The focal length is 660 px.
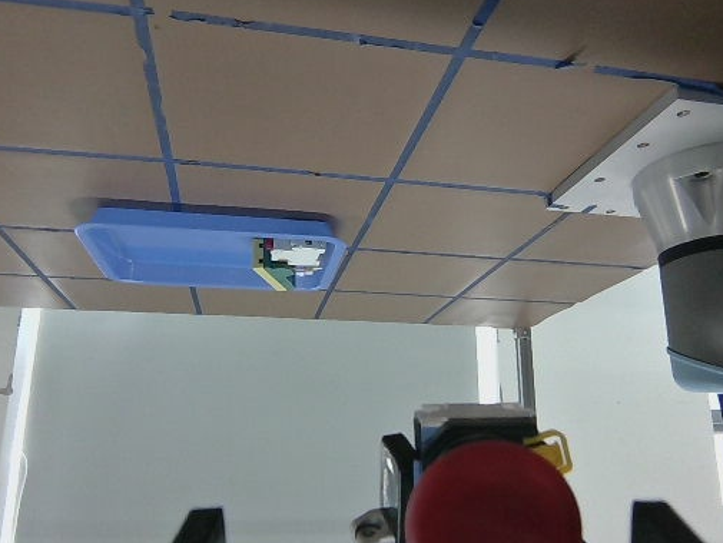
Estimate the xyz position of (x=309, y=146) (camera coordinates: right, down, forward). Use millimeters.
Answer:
(-51, -124, 661)

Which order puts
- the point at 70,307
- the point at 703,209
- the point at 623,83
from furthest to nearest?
the point at 70,307
the point at 703,209
the point at 623,83

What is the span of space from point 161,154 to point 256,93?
0.160 metres

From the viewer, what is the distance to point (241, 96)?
0.572 m

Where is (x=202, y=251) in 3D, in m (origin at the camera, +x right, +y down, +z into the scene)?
(-0.229, -0.029, 0.963)

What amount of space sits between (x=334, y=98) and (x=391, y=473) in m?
0.426

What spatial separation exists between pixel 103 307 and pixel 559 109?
3.328 ft

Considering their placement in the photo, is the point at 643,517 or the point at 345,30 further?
the point at 345,30

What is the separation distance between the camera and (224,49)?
1.670 feet

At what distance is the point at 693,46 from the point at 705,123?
0.112 metres

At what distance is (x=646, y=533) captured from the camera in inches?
5.34

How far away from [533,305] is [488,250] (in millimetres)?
383

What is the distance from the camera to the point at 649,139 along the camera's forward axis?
621 millimetres

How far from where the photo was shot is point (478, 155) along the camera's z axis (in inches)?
26.65

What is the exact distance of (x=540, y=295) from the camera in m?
1.234

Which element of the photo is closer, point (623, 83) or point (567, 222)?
point (623, 83)

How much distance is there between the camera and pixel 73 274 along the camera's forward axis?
108.6cm

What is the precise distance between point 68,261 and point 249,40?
652mm

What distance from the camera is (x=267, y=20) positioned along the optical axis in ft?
1.563

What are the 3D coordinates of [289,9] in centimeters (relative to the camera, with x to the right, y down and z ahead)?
(-5.0, -18.3, 46.4)

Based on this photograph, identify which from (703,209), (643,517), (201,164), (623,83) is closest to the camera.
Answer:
(643,517)

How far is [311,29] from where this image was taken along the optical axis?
0.485 metres

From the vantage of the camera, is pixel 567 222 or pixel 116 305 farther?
pixel 116 305
